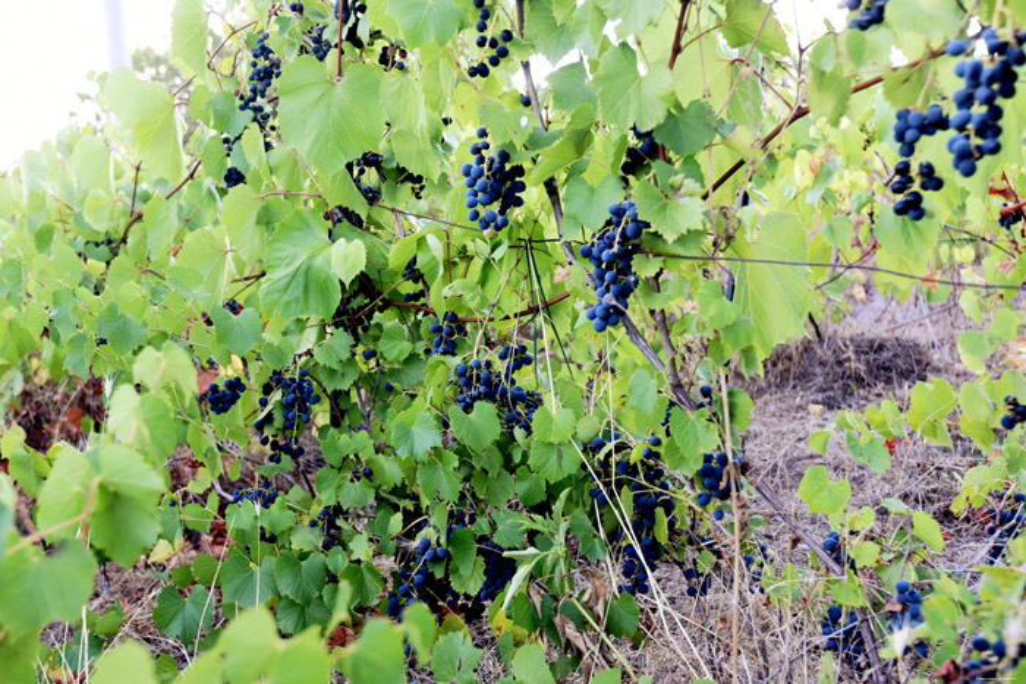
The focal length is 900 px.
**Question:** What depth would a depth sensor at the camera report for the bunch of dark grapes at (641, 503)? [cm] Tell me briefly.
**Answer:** 95.4 cm, roughly.

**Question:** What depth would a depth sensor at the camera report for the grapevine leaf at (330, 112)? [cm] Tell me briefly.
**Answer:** 91.0 cm, roughly.

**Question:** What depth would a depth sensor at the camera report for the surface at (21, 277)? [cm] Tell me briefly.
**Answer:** 121.8 cm, roughly.

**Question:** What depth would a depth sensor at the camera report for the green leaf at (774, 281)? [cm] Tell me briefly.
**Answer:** 86.0 cm, roughly.

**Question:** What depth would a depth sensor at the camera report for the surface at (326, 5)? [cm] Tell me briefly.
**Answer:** 108.6 cm, roughly.

